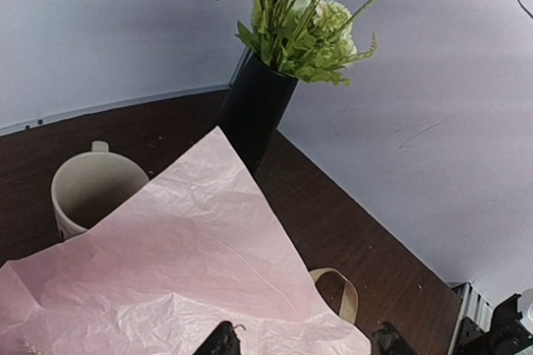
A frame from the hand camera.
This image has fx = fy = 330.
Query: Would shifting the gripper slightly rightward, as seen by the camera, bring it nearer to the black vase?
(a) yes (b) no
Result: (b)
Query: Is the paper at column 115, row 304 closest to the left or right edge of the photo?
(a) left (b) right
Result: (a)
